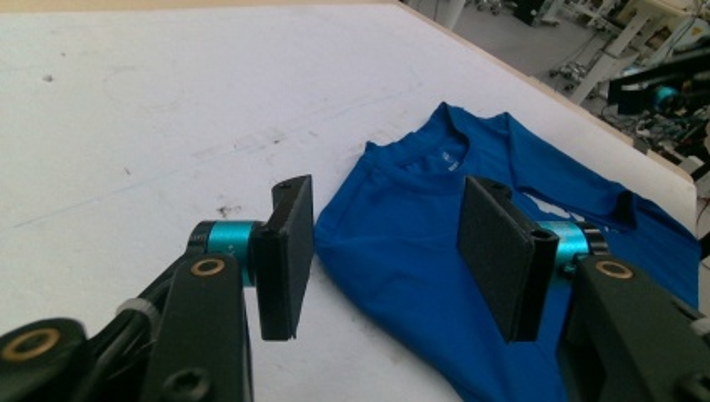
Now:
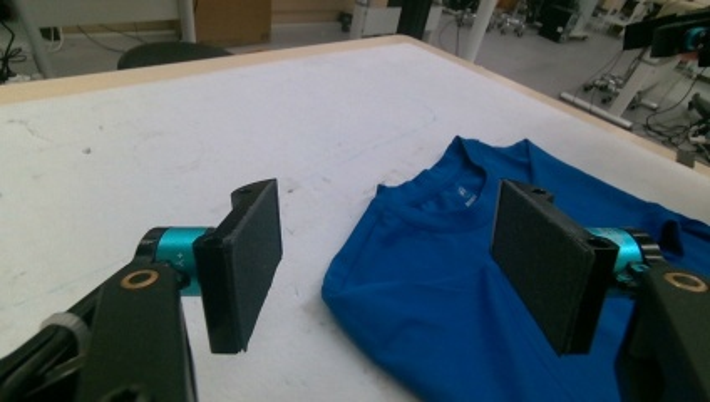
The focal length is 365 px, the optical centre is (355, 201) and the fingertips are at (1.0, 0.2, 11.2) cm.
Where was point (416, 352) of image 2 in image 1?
[402, 303]
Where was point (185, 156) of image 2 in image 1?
[162, 95]
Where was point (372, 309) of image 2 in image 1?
[361, 261]
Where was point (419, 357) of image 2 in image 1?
[405, 308]
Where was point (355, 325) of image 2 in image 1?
[345, 276]
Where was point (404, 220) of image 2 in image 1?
[391, 178]
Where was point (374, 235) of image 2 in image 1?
[362, 191]
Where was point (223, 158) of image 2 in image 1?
[205, 101]
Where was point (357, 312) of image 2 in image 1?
[346, 263]
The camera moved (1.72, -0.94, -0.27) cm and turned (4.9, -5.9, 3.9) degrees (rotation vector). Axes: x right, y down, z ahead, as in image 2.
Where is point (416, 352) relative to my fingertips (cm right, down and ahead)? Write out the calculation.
In image 1: (402, 303)
Lens distortion: small
With the camera's turn undone = (402, 303) rotated by (-4.9, 5.9, -3.9) degrees = (451, 335)
Shift in x = 451 - 416 = 35 px
Pixels from centre = 451 - 355 = 96 px
Depth = (focal length · move right - pixels from centre · move ahead) / shift = (365 · 1.72 - 96 · (-0.27)) / 35 = (627.8 - (-25.92)) / 35 = 653.72 / 35 = 18.7 cm
Right of the camera = (x - centre x) · depth / focal length = (416 - 355) · 18.7 / 365 = 3.1 cm
Down from the camera = (y - centre y) · depth / focal length = (352 - 201) · 18.7 / 365 = 7.7 cm
Offset = (right, down, depth) - fingertips = (3.1, 7.7, 18.7) - (1.0, 0.2, 11.2) = (2.1, 7.5, 7.5) cm
Between the fingers? no
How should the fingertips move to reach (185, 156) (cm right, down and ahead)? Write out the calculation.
In image 1: (162, 95)
Lens distortion: small
With the camera's turn undone = (162, 95) rotated by (-4.9, 5.9, -3.9) degrees = (206, 143)
Shift in x = 206 - 185 = 21 px
Pixels from centre = 206 - 355 = -149 px
Depth = (focal length · move right - pixels from centre · move ahead) / shift = (365 · 1.72 - (-149) · (-0.27)) / 21 = (627.8 - 40.23) / 21 = 587.57 / 21 = 28.0 cm
Right of the camera ≈ -13.2 cm
Down from the camera ≈ -3.4 cm
Offset = (right, down, depth) - fingertips = (-13.2, -3.4, 28.0) - (1.0, 0.2, 11.2) = (-14.2, -3.6, 16.8) cm
Between the fingers? no
